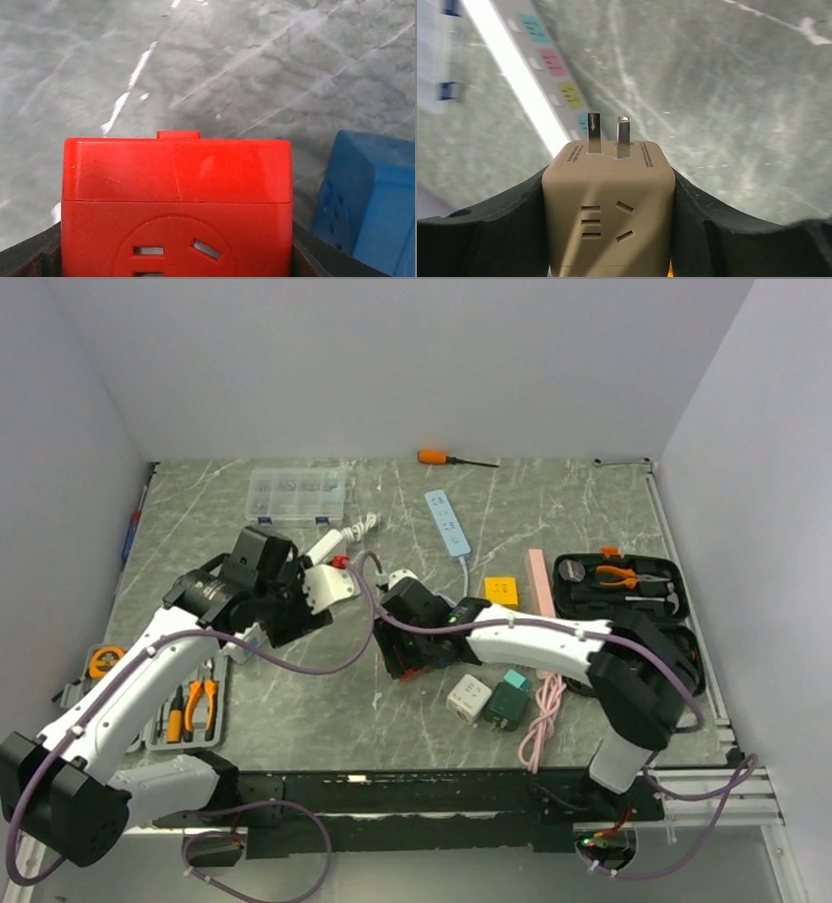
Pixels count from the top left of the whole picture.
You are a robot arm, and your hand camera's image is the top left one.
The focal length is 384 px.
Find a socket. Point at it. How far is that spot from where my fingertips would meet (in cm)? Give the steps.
Where the fingertips would meet: pixel (183, 210), depth ≈ 14.9 cm
Socket: pixel (174, 173), depth ≈ 9.3 cm
Ahead = object depth - fingertip depth = 9.3 - 14.9 = -5.6 cm
Right of the fingertips ≈ 0.0 cm
Down from the fingertips ≈ -1.6 cm
Straight-line distance = √(ahead² + right² + down²) = √((-5.6)² + 0.0² + (-1.6)²) = 5.8 cm
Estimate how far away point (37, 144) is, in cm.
19.8
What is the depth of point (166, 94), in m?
0.181
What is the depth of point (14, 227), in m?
0.215
